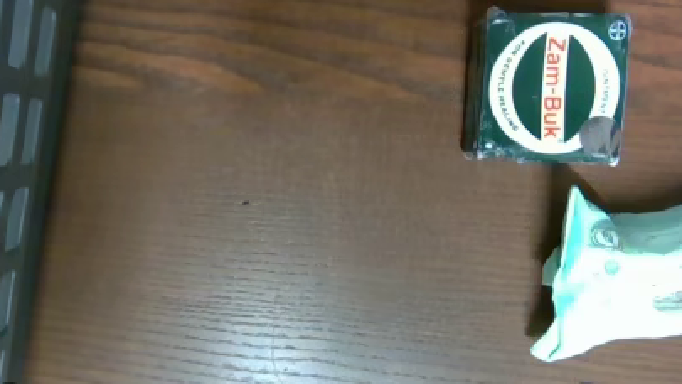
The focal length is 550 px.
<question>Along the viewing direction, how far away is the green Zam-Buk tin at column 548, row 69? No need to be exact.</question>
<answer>23 cm.</answer>
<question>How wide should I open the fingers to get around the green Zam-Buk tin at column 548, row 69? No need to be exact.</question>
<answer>6 cm.</answer>
